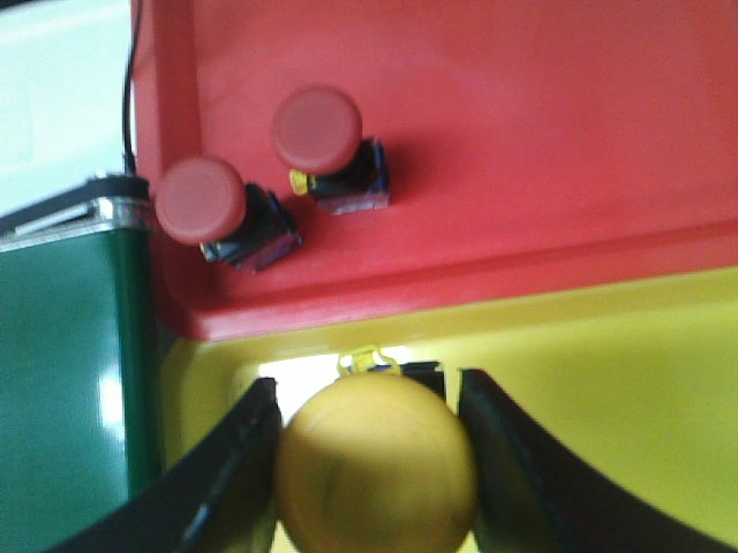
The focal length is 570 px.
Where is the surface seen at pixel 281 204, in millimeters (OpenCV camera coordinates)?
(-42, -30, 288)

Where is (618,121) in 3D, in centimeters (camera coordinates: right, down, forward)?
(12.5, -7.0, 28.2)

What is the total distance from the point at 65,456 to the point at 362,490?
18.6 cm

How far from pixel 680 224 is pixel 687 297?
0.036 metres

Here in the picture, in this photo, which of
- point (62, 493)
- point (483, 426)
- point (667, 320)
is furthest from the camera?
point (667, 320)

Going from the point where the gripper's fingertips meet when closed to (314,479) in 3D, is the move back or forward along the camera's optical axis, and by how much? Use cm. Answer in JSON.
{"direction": "back", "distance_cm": 2.2}

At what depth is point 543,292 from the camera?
0.241 meters

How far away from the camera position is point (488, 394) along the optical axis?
10.0 centimetres

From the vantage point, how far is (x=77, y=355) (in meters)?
0.235

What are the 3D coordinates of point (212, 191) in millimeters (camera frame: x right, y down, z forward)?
(-62, -29, 230)

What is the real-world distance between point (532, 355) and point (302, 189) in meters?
0.133

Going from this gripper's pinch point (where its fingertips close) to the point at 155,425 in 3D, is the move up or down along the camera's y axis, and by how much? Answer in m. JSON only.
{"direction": "down", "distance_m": 0.035}

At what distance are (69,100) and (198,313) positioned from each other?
176 millimetres

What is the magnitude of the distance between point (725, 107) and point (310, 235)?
0.211m

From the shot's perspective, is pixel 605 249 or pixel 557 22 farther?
pixel 557 22

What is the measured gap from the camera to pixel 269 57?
1.071 ft

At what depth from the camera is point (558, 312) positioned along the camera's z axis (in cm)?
26.1

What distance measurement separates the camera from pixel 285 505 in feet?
0.311

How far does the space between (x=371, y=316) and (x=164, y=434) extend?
0.332ft

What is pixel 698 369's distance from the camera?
25.3 centimetres

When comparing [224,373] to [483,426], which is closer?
[483,426]

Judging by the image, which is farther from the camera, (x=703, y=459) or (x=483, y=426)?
(x=703, y=459)

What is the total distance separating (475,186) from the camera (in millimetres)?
287

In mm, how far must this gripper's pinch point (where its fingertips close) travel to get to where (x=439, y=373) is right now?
19

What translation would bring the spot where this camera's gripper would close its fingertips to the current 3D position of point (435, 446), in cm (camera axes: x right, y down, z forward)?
(0.9, -0.1, -2.1)

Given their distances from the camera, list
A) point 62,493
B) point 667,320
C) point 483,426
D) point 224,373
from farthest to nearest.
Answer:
point 224,373
point 667,320
point 62,493
point 483,426

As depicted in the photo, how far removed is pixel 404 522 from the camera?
0.092 meters
